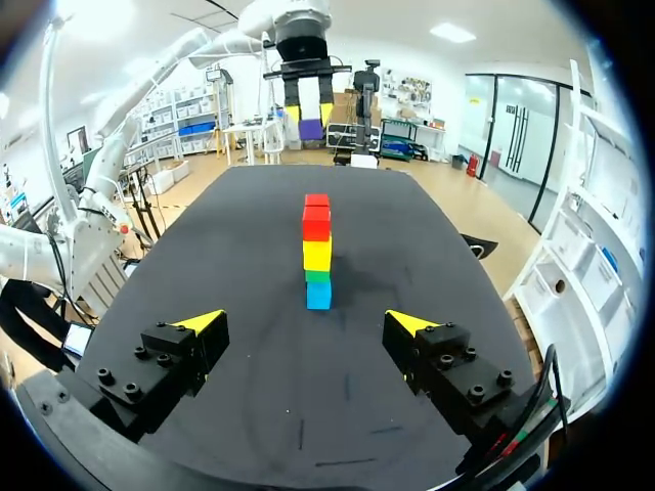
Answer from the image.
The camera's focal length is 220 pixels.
Query: Looking at this photo, is the surface at column 258, row 145 farther from the camera than the mat seen at column 246, row 266? Answer in JSON.
Result: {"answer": true}
Query: How far off is the surface at column 320, row 152 from whoever took this picture? Measure in centimetres. Round it. Answer in JSON.
Result: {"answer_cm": 382}
Query: The surface at column 238, row 271 — depth? Measure in centimetres. Round it. Answer in JSON.
Result: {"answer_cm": 33}
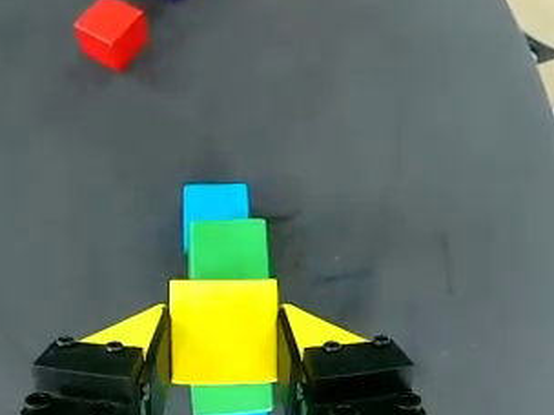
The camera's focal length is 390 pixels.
Query: Looking at this photo, is the blue cube seen at column 215, row 206 farther from the camera than the surface at column 31, row 8? Answer in JSON.
Result: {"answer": false}
Query: How far off is the green cube seen at column 228, row 248 from whoever took this picture? Measure in centimetres. Round it. Answer in JSON.
Result: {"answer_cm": 14}
Query: The yellow cube seen at column 223, row 330 — depth? Measure in centimetres. Round it. Answer in JSON.
Result: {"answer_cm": 12}
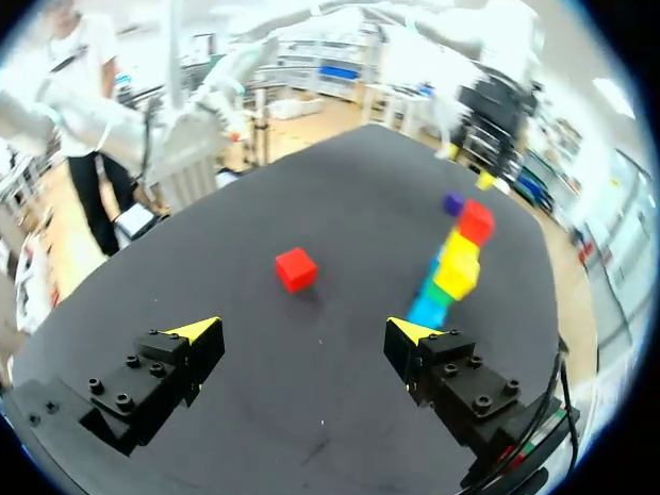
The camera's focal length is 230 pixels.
Query: Looking at this photo, is the loose red cube seen at column 297, row 268 farther from the camera than the surface at column 457, row 256? Answer in JSON.
Result: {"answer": true}
Query: How far off is the surface at column 378, row 152 from whoever took this picture? Measure in centimetres. Round it. Answer in JSON.
Result: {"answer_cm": 51}
Query: The surface at column 129, row 317 — depth? Measure in centimetres. Round it. Answer in JSON.
Result: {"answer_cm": 17}
